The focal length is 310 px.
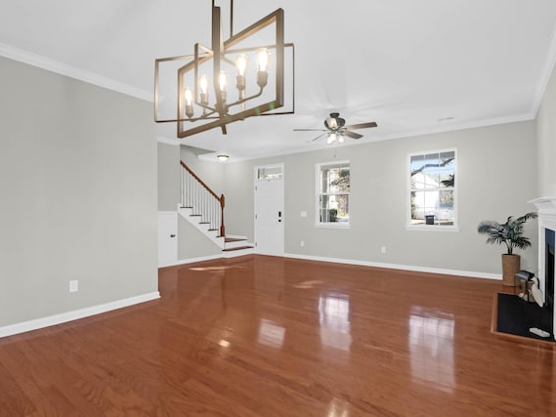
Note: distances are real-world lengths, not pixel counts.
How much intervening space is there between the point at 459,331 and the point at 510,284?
256 cm

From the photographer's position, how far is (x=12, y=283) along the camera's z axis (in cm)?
313

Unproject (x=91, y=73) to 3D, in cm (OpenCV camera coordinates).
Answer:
(-214, -155, 362)

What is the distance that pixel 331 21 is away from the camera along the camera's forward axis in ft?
8.47

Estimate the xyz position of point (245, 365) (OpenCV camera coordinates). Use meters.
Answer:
(-0.25, 1.24, 2.43)

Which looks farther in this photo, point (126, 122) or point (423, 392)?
point (126, 122)

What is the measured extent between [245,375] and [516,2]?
351cm

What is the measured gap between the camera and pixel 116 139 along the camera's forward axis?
394 centimetres

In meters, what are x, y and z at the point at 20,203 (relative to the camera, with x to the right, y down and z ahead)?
(-2.59, -0.05, 3.20)

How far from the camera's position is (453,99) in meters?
4.26

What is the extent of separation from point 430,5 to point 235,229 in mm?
7528

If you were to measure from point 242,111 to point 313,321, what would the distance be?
2.48 metres

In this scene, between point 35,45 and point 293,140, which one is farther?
point 293,140

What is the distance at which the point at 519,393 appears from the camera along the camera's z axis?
6.55 ft

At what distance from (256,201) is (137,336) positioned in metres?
5.70

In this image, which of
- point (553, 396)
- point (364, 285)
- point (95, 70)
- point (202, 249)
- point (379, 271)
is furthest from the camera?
point (202, 249)

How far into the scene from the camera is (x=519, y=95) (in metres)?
4.10

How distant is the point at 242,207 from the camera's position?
8.90 meters

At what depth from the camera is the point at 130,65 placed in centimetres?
344

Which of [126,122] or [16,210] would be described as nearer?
[16,210]

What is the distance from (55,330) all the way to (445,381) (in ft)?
12.0

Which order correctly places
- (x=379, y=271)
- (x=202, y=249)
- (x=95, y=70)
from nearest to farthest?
(x=95, y=70) < (x=379, y=271) < (x=202, y=249)

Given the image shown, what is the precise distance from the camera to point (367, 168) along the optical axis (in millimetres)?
6565
